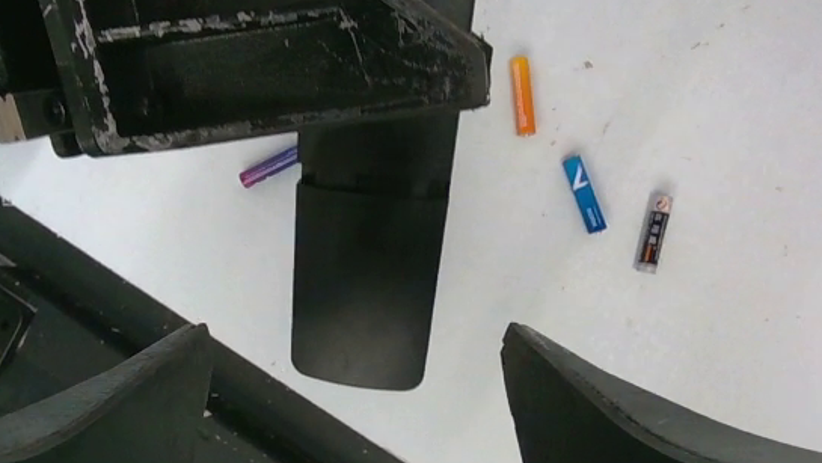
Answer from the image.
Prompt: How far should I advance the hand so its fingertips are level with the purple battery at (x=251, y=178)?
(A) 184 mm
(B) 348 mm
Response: A

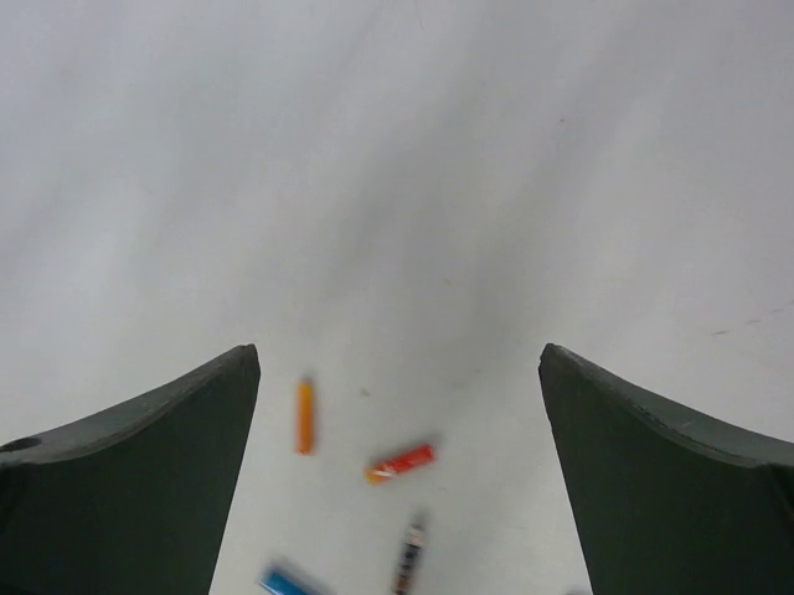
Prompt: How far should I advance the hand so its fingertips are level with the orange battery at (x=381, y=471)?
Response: 21 mm

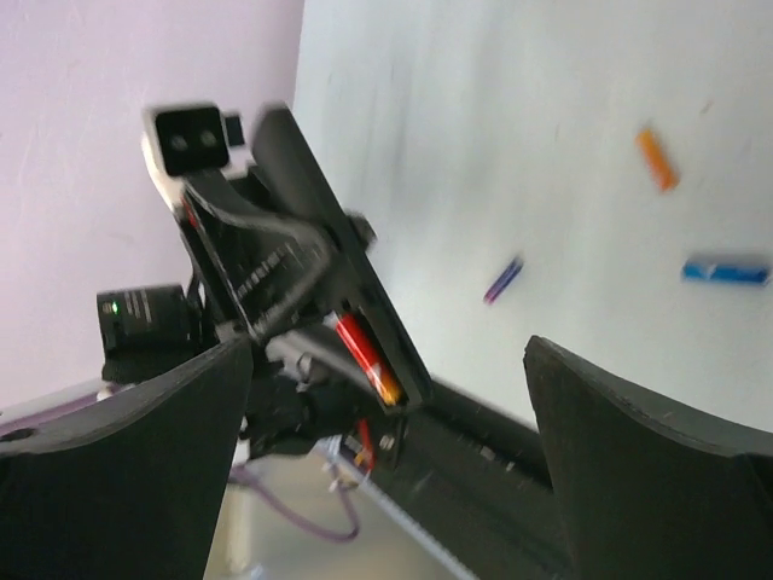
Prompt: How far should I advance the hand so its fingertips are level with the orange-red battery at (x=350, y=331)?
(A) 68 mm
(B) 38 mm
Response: B

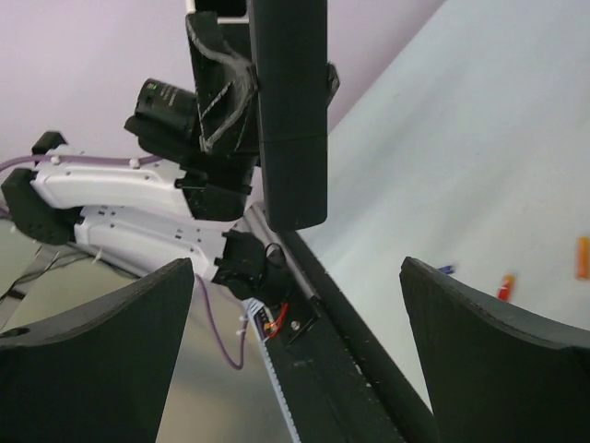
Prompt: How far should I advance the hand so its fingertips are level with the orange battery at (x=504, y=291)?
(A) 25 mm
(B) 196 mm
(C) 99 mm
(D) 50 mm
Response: C

